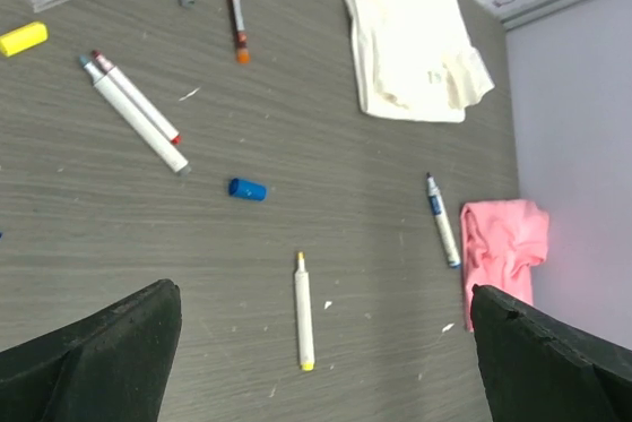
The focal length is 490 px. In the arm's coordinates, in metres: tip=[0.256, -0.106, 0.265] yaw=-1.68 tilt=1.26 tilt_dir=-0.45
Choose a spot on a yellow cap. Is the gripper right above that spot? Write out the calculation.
Yellow cap: at (27, 36)
Going straight down, the gripper lands at: (51, 320)
Gap right in the picture ≈ -0.043 m
Gap up in the picture ≈ 0.180 m
Picture right, in the arm's axes = (cos(yaw), sin(yaw)) = (cos(-1.68), sin(-1.68)) = (-0.109, -0.994)
Picture up, in the arm's axes = (-sin(yaw), cos(yaw)) = (0.994, -0.109)
Move = gap right * picture right + gap up * picture up = -0.043 * (-0.109, -0.994) + 0.180 * (0.994, -0.109) = (0.184, 0.023) m
Target = tip + move = (0.256, -0.106) + (0.184, 0.023) = (0.440, -0.083) m
Distance to move = sqrt(0.184^2 + 0.023^2) = 0.185 m
Lined up (within 0.02 m)? 0.185 >= 0.02, so no
